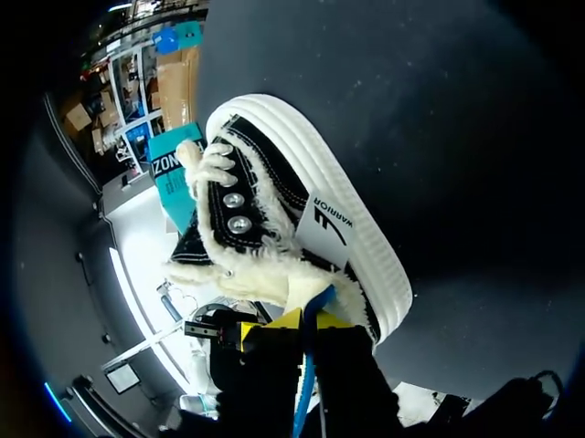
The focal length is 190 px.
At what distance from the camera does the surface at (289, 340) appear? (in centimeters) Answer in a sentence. The z-distance from the camera to the surface at (289, 340) is 6.8 cm.
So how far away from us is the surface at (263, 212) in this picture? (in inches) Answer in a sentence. The distance from the camera to the surface at (263, 212) is 3.9 in.
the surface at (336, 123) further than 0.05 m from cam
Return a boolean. true
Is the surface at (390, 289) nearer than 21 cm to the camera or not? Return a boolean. true
